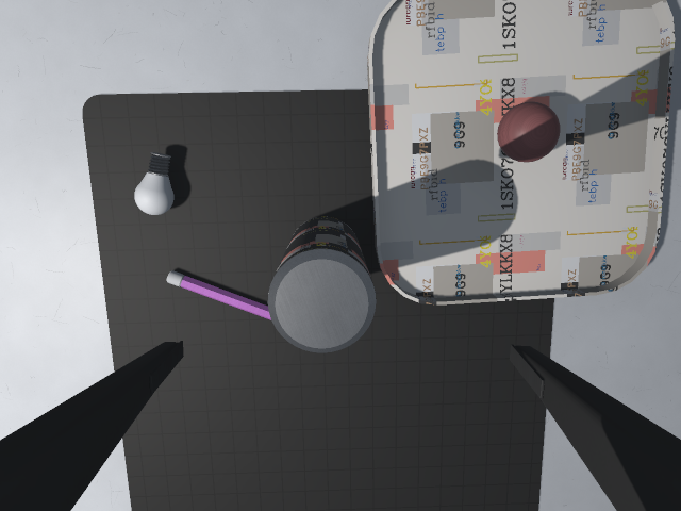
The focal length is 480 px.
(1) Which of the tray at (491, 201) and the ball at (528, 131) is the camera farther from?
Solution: tray
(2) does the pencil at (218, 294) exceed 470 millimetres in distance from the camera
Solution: Nope.
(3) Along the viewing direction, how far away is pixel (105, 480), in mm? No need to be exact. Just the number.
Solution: 397
